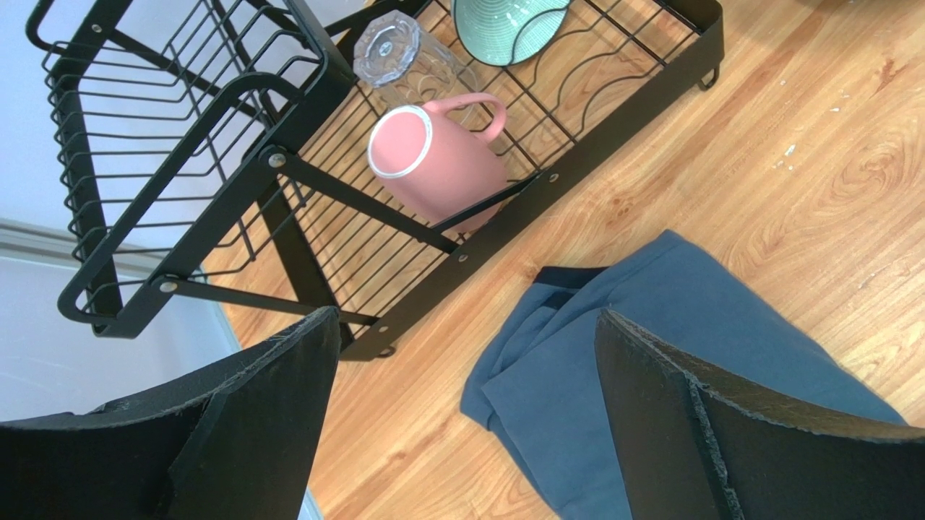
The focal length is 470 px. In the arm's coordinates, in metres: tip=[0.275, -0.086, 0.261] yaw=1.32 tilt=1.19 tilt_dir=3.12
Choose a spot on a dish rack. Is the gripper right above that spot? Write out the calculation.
Dish rack: pixel (217, 113)
Where the gripper would land: (628, 361)
Offset right in the image ≈ -0.110 m
Offset up in the image ≈ 0.094 m
Image right, in the arm's axes = (cos(yaw), sin(yaw)) = (cos(1.32), sin(1.32)) = (0.248, 0.969)
Image up, in the arm's axes = (-sin(yaw), cos(yaw)) = (-0.969, 0.248)
Move = offset right * image right + offset up * image up = -0.110 * (0.248, 0.969) + 0.094 * (-0.969, 0.248) = (-0.118, -0.083) m
New position = tip + move = (0.275, -0.086) + (-0.118, -0.083) = (0.157, -0.169) m
Length of the move = sqrt((-0.118)^2 + (-0.083)^2) = 0.144 m
Lined up (within 0.02 m)? 0.144 >= 0.02, so no
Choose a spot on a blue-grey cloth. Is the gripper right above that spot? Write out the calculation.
Blue-grey cloth: pixel (531, 392)
Where the gripper would land: (628, 361)
Offset right in the image ≈ -0.067 m
Offset up in the image ≈ -0.023 m
Image right, in the arm's axes = (cos(yaw), sin(yaw)) = (cos(1.32), sin(1.32)) = (0.248, 0.969)
Image up, in the arm's axes = (-sin(yaw), cos(yaw)) = (-0.969, 0.248)
Move = offset right * image right + offset up * image up = -0.067 * (0.248, 0.969) + (-0.023) * (-0.969, 0.248) = (0.006, -0.071) m
New position = tip + move = (0.275, -0.086) + (0.006, -0.071) = (0.281, -0.157) m
Length of the move = sqrt(0.006^2 + (-0.071)^2) = 0.071 m
Lined up (within 0.02 m)? 0.071 >= 0.02, so no
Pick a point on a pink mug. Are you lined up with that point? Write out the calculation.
Pink mug: pixel (435, 165)
Where the gripper would land: (628, 361)
Offset right in the image ≈ -0.103 m
Offset up in the image ≈ 0.137 m
Image right, in the arm's axes = (cos(yaw), sin(yaw)) = (cos(1.32), sin(1.32)) = (0.248, 0.969)
Image up, in the arm's axes = (-sin(yaw), cos(yaw)) = (-0.969, 0.248)
Move = offset right * image right + offset up * image up = -0.103 * (0.248, 0.969) + 0.137 * (-0.969, 0.248) = (-0.158, -0.066) m
New position = tip + move = (0.275, -0.086) + (-0.158, -0.066) = (0.117, -0.152) m
Length of the move = sqrt((-0.158)^2 + (-0.066)^2) = 0.171 m
Lined up (within 0.02 m)? 0.171 >= 0.02, so no
